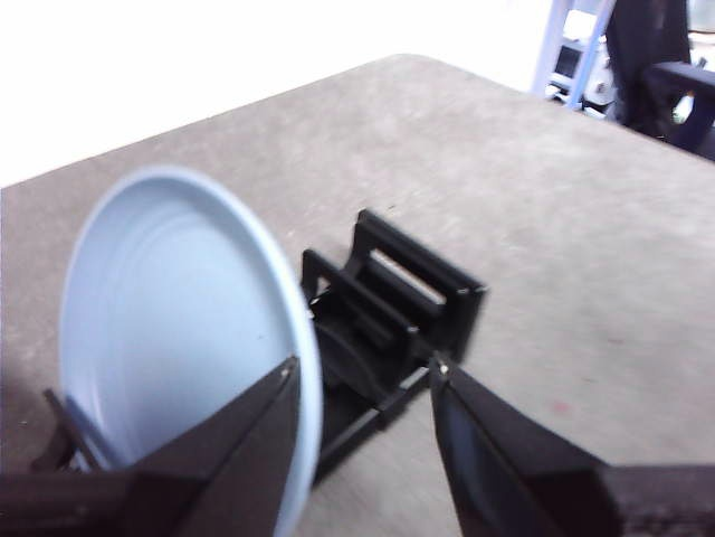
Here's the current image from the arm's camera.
Input: I'm trying to figure out if point column 333, row 360 or point column 524, row 36 is closer to the camera. Which?
Output: Point column 333, row 360, it seems.
Input: Where along the depth axis is point column 198, row 289, counting from the camera?
Output: 25.5 cm or so.
Input: distance from camera to point column 235, row 28?
Output: The camera is 60.9 cm from point column 235, row 28.
Input: Give me the range from the camera to point column 307, row 76.
Output: Around 73.2 cm.
